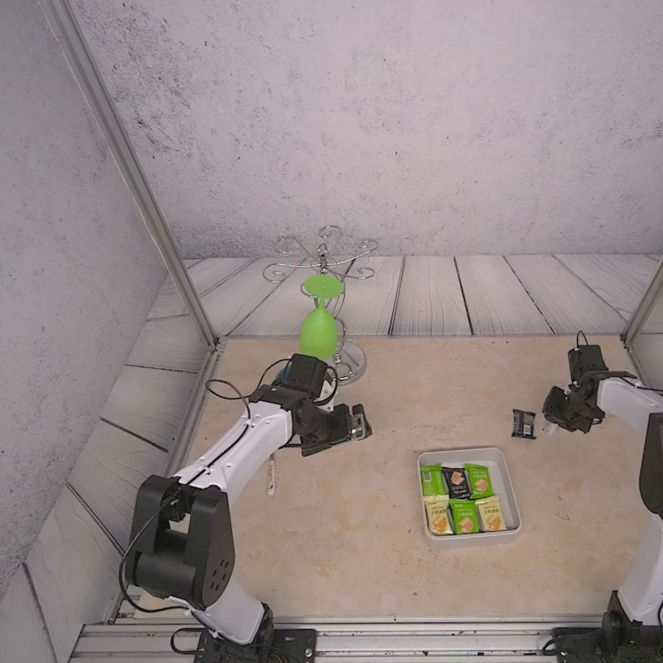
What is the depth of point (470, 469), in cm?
96.2
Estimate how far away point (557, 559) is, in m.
0.854
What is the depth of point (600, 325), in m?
1.251
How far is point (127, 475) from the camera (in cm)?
88.9
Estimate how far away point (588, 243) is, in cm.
105.9
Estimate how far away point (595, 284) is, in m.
1.144
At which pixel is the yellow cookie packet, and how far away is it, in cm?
(437, 508), 88.5 cm
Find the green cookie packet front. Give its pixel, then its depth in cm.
(465, 513), 88.1 cm
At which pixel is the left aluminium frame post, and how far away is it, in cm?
(163, 234), 100.2 cm
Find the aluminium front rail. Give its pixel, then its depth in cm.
(347, 653), 75.8 cm
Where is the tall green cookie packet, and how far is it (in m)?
(434, 484), 0.920 m
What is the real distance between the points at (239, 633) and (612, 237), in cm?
108.2
